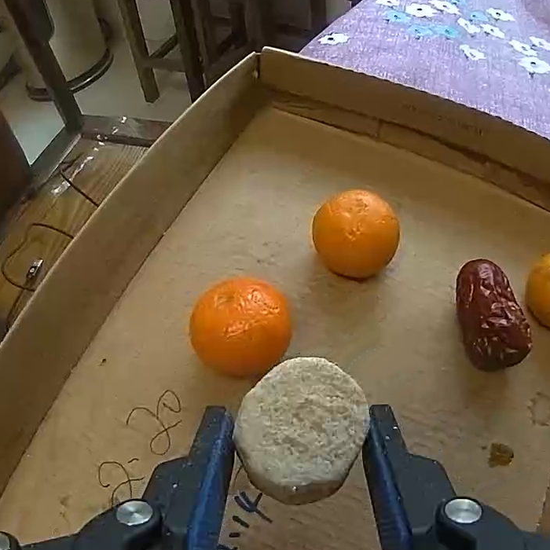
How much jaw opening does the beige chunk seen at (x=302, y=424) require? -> 28 millimeters
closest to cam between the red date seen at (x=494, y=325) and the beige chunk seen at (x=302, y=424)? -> The beige chunk
